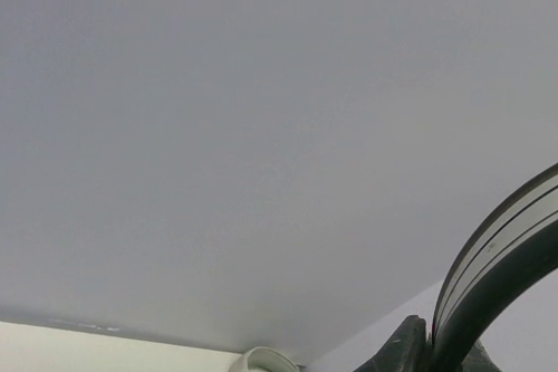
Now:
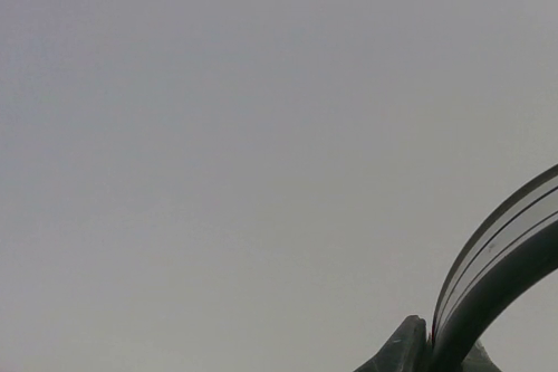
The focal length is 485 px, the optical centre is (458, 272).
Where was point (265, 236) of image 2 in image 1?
out of view
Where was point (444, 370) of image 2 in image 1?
on the gripper
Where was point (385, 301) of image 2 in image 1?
[210, 83]
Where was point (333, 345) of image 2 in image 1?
[163, 156]
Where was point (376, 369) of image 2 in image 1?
on the gripper
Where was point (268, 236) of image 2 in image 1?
out of view
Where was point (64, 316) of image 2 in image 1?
out of view
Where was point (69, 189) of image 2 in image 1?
out of view
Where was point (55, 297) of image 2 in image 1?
out of view
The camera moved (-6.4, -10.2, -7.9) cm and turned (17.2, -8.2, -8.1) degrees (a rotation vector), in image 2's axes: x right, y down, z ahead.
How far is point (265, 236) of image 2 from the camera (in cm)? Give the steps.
Match in image 1: out of view, so can't triangulate
Depth: about 53.2 cm
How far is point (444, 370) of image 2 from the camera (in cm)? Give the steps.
Match in image 1: it moves with the camera, so can't triangulate
Depth: about 10.2 cm
